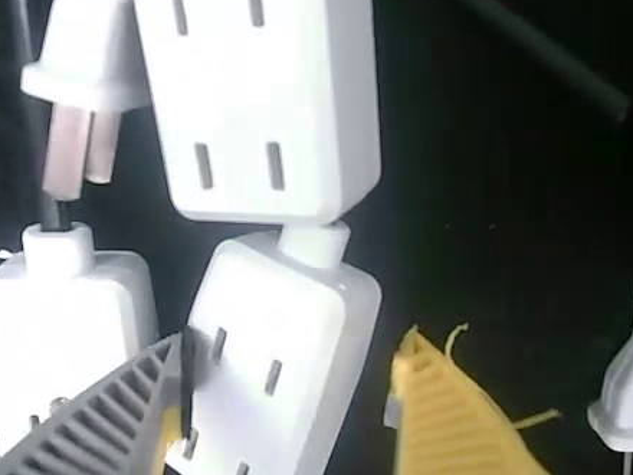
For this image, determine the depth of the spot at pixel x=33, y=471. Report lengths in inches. 3.3 in
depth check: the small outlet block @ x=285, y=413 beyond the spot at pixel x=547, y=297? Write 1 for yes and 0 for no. 0
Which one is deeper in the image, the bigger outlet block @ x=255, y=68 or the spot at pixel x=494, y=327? the spot at pixel x=494, y=327
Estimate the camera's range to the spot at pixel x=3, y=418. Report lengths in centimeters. 11.4 cm
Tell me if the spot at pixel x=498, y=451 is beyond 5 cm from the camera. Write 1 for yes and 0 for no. 1
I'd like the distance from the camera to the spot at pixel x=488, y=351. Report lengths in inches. 5.2 in
